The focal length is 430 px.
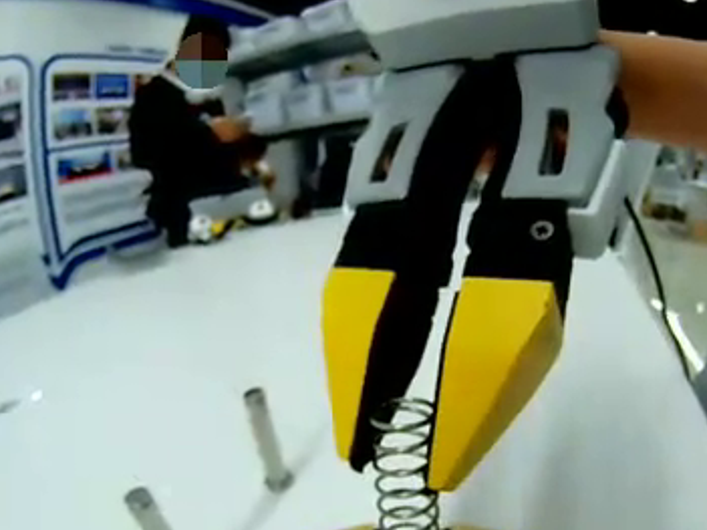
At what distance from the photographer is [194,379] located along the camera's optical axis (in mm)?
352

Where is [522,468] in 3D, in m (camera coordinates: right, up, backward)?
(0.089, -0.107, -0.196)

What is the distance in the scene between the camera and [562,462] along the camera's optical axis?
193 mm

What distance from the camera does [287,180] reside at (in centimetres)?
327.0

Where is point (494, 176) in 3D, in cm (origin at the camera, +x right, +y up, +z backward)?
(3.5, 2.3, -10.3)

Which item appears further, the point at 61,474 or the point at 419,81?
the point at 61,474

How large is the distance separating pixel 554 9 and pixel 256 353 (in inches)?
14.38

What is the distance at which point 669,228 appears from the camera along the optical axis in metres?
4.056

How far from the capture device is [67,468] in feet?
0.748

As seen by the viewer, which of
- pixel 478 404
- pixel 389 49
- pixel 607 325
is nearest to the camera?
pixel 478 404

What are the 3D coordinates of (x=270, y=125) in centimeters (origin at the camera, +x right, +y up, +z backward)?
(-58.0, 96.7, -281.9)

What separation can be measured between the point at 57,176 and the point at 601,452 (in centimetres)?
246.2

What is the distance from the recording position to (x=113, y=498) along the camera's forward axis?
0.200 meters

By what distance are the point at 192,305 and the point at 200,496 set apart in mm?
426

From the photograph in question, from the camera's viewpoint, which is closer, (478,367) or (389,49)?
(478,367)

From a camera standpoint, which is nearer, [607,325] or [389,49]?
[389,49]

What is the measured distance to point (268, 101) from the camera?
278.8cm

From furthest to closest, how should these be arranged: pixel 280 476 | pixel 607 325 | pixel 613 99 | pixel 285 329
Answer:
pixel 285 329
pixel 607 325
pixel 280 476
pixel 613 99

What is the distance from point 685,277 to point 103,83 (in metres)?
4.219

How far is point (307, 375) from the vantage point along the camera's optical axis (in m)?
0.337

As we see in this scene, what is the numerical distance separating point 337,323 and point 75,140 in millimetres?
2494

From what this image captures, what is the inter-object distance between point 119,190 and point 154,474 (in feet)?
8.039

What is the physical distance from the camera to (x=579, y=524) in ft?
0.486
